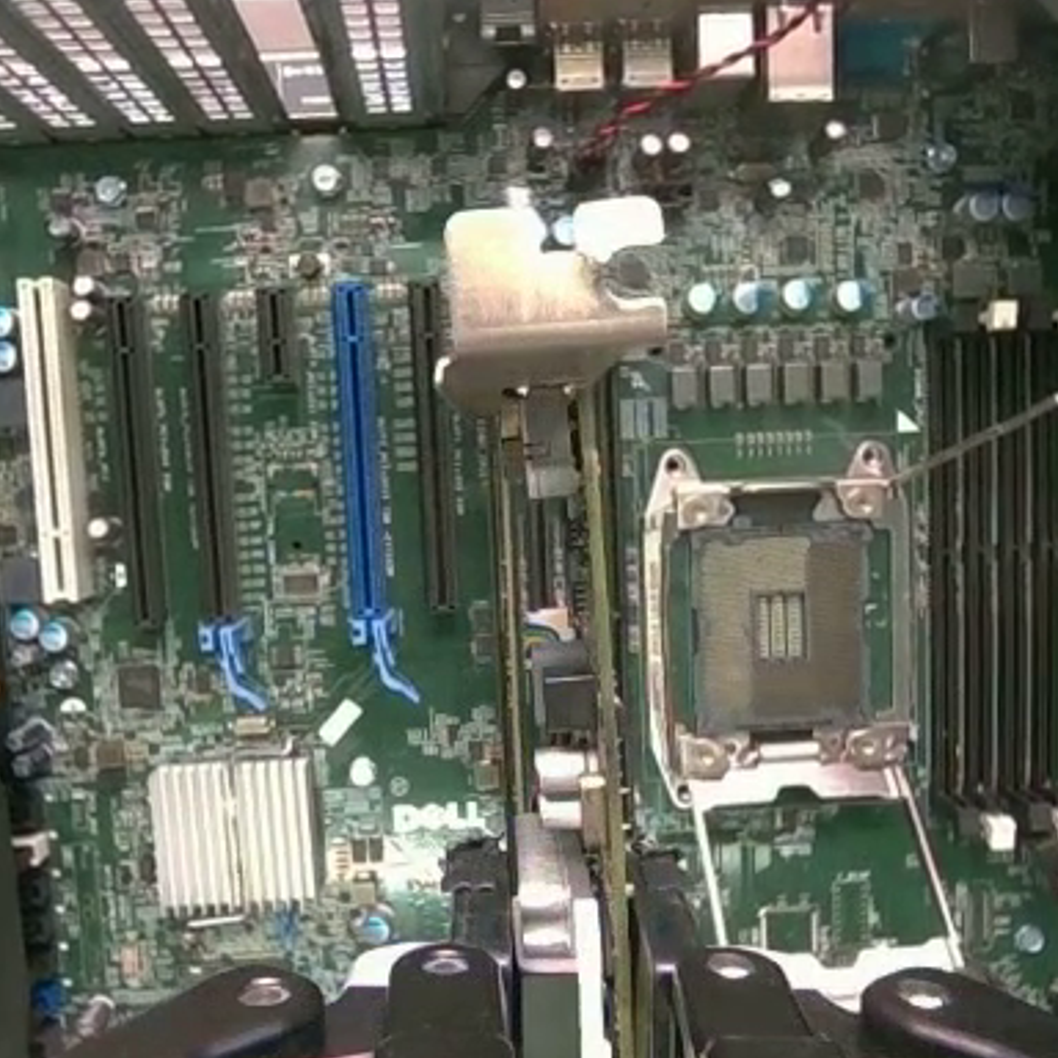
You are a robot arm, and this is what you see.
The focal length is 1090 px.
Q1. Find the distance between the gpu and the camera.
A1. 30.2 centimeters

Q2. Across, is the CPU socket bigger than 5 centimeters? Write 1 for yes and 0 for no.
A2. 1

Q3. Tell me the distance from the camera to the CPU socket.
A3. 30.8 centimeters

